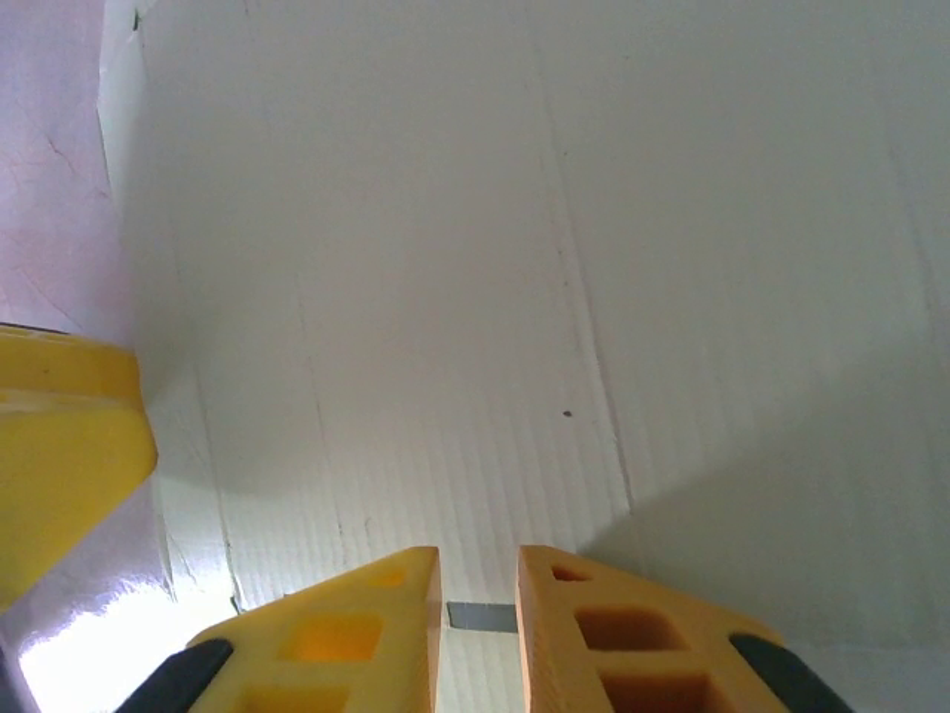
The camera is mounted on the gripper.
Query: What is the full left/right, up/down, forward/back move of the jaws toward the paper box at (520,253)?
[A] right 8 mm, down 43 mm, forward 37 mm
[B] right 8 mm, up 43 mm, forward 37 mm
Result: [B]
